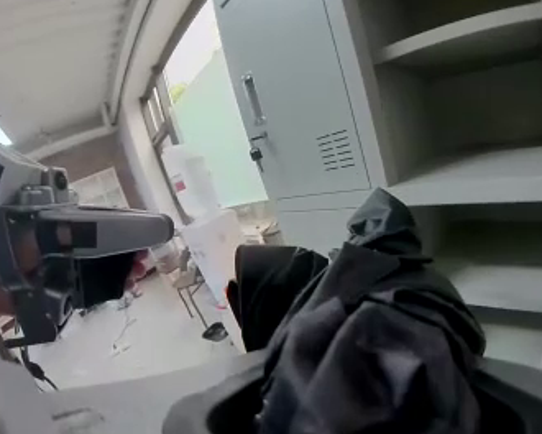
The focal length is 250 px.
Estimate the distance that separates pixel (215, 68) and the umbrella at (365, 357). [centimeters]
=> 239.4 cm.
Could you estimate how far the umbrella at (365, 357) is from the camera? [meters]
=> 0.069 m.
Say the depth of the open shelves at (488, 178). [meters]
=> 0.227 m.
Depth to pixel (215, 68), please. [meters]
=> 2.021 m.
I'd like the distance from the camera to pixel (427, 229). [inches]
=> 19.6 in.
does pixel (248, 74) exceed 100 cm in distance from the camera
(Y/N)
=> N.
